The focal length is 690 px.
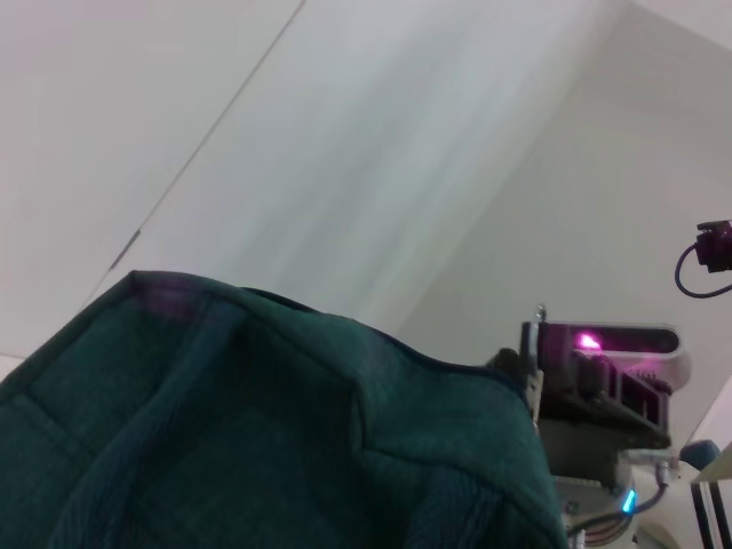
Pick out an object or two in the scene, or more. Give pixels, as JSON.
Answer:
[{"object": "blue bag", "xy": [287, 435]}]

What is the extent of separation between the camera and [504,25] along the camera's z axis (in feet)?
3.477

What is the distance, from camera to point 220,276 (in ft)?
2.548

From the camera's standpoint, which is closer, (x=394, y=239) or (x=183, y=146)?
(x=183, y=146)

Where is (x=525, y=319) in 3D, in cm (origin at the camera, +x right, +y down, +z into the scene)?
(38.5, 9.7, 161.1)

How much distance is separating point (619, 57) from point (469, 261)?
587 millimetres

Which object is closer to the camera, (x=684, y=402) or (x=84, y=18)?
(x=84, y=18)

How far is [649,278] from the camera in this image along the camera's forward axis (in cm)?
158.8

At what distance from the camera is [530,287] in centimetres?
161.8

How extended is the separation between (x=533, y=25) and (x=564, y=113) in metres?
0.523

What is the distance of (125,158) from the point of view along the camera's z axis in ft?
1.817

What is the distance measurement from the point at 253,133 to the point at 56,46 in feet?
0.792

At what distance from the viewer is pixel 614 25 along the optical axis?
1.636 m

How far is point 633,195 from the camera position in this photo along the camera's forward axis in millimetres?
1608

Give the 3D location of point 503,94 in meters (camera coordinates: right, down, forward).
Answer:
(0.257, -0.325, 1.240)

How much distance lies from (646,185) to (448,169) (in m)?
0.624

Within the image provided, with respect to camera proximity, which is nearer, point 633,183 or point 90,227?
point 90,227

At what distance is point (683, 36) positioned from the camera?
1618mm
